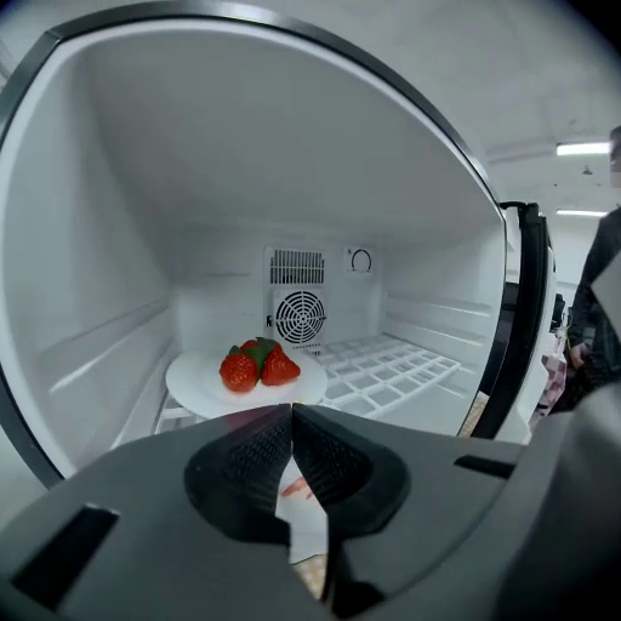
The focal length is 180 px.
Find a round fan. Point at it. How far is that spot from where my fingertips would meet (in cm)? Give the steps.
Where the fingertips would meet: at (300, 396), depth ≈ 11.0 cm
Round fan: at (301, 315), depth ≈ 27.0 cm
Ahead = object depth − fingertip depth = 27.0 − 11.0 = 16.0 cm
Right of the fingertips ≈ 1.1 cm
Down from the fingertips ≈ -4.8 cm
Distance = √(ahead² + right² + down²) = √(16.0² + 1.1² + (-4.8)²) = 16.7 cm
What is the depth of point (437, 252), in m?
0.22
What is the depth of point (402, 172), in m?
0.10
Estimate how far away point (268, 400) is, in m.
0.14
